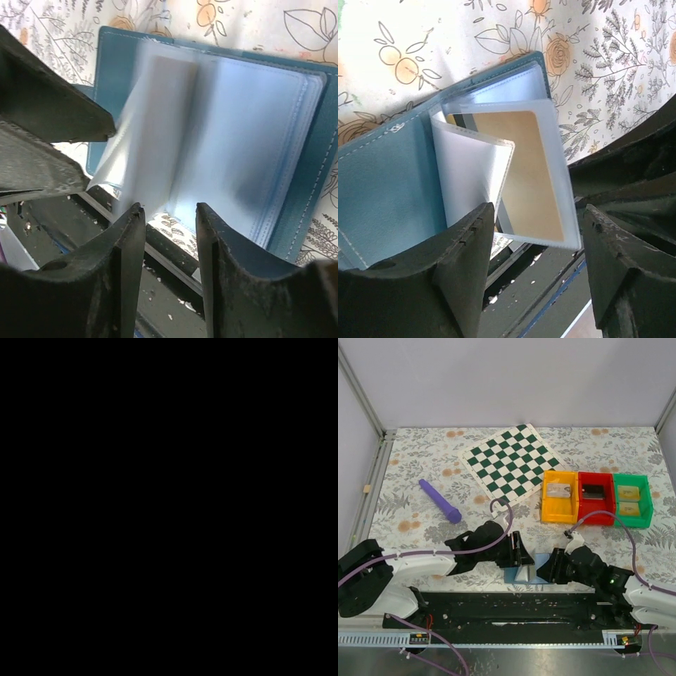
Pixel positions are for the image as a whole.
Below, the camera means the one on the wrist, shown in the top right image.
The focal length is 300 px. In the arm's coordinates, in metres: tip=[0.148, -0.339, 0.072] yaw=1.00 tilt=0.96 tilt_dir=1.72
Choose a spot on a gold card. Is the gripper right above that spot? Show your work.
Gold card: pixel (533, 176)
Where the gripper would land: (509, 199)
Offset right in the image ≈ 0.007 m
Offset up in the image ≈ 0.015 m
Image right, in the arm's axes = (cos(yaw), sin(yaw)) = (cos(1.00), sin(1.00)) = (0.540, 0.841)
Image up, in the arm's axes = (-sin(yaw), cos(yaw)) = (-0.841, 0.540)
Move = offset right × image right + offset up × image up = 0.007 × (0.540, 0.841) + 0.015 × (-0.841, 0.540) = (-0.009, 0.014) m
New position = tip + move = (0.148, -0.339) + (-0.009, 0.014) = (0.139, -0.325) m
Distance to move = √((-0.009)² + 0.014²) = 0.017 m
Lined up (within 0.02 m)? 0.017 < 0.02, so yes
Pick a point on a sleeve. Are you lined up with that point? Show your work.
Sleeve: pixel (566, 212)
Where the gripper would land: (509, 199)
Offset right in the image ≈ 0.021 m
Offset up in the image ≈ -0.007 m
Image right, in the arm's axes = (cos(yaw), sin(yaw)) = (cos(1.00), sin(1.00)) = (0.540, 0.841)
Image up, in the arm's axes = (-sin(yaw), cos(yaw)) = (-0.841, 0.540)
Move = offset right × image right + offset up × image up = 0.021 × (0.540, 0.841) + (-0.007) × (-0.841, 0.540) = (0.017, 0.014) m
New position = tip + move = (0.148, -0.339) + (0.017, 0.014) = (0.165, -0.325) m
Distance to move = √(0.017² + 0.014²) = 0.022 m
Lined up (within 0.02 m)? 0.022 ≥ 0.02, so no
